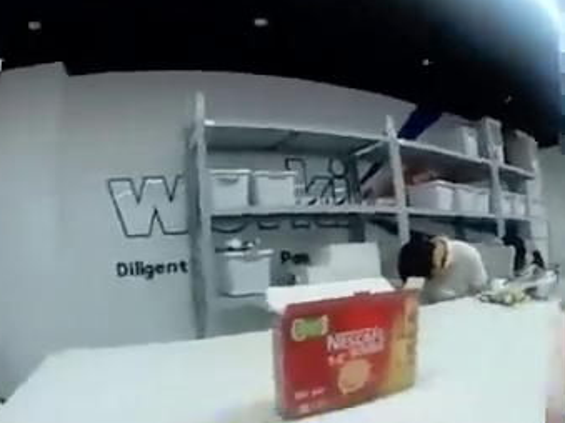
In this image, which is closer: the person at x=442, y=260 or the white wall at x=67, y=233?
the person
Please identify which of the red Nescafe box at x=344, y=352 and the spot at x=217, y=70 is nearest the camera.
the red Nescafe box at x=344, y=352
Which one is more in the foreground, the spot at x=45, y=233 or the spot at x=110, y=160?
the spot at x=45, y=233
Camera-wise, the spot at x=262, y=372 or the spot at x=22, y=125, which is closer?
the spot at x=262, y=372
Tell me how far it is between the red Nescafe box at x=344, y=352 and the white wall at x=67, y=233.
~2.31 metres
